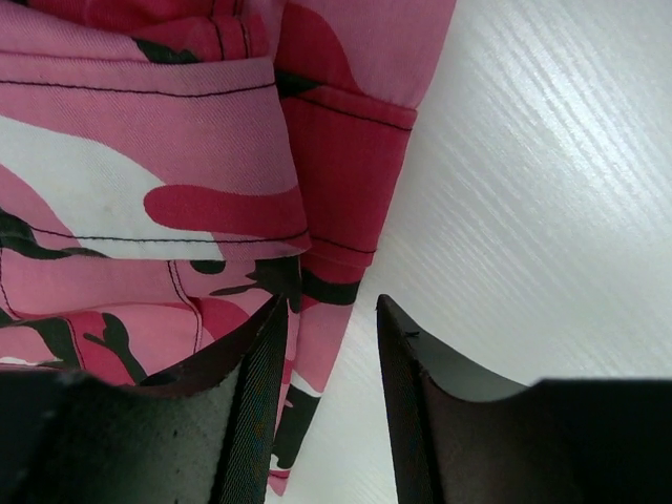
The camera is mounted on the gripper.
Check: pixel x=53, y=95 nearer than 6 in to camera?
yes
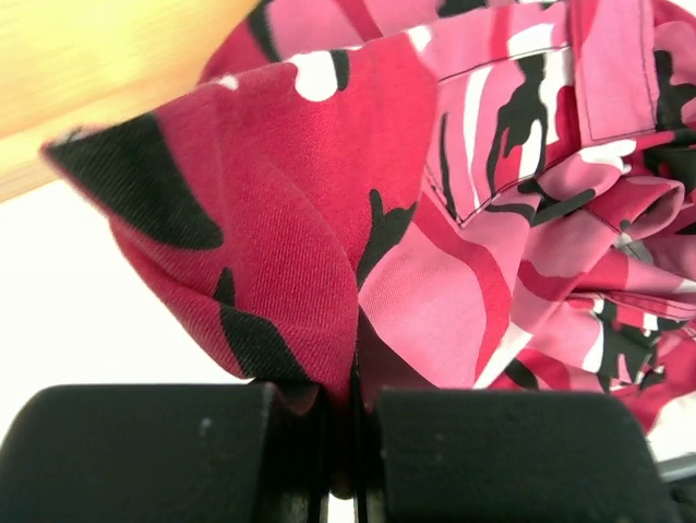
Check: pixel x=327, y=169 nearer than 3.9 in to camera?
no
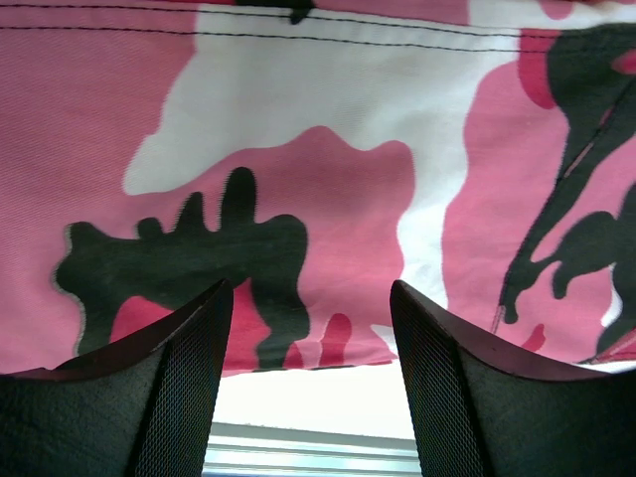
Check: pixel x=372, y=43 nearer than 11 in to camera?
yes
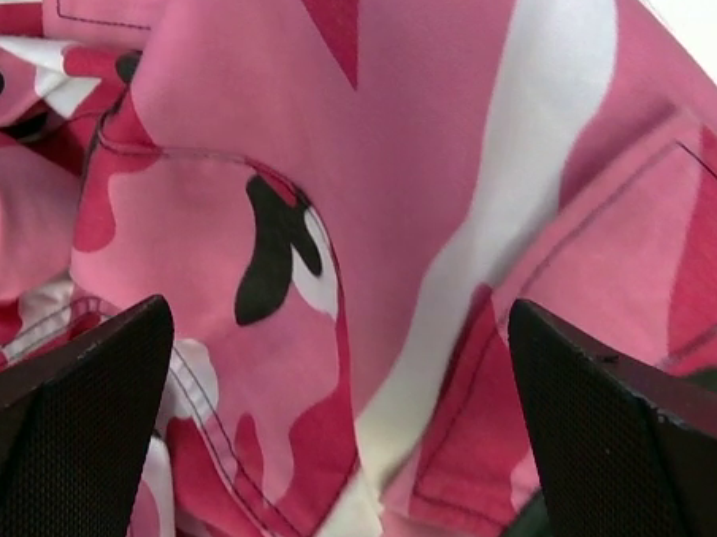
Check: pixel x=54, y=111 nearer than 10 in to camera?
yes
